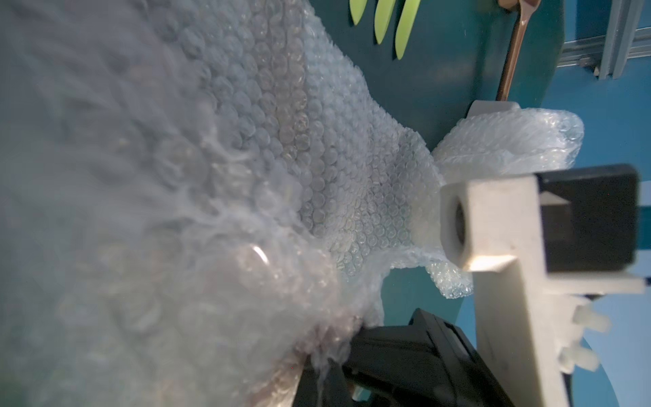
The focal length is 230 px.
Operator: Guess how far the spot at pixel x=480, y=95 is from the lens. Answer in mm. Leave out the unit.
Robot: 297
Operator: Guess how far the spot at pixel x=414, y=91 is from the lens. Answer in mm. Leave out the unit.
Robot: 207
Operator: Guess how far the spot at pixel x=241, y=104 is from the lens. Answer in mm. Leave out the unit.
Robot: 105
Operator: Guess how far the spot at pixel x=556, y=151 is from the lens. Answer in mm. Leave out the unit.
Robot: 176
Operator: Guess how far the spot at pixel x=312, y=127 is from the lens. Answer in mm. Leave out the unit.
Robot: 124
